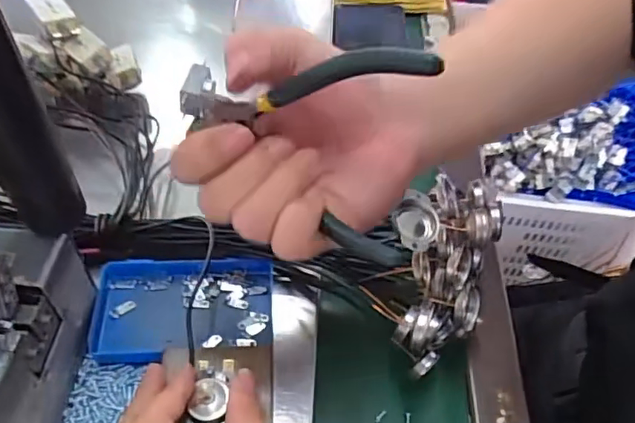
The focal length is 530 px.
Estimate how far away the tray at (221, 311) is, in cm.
35.2
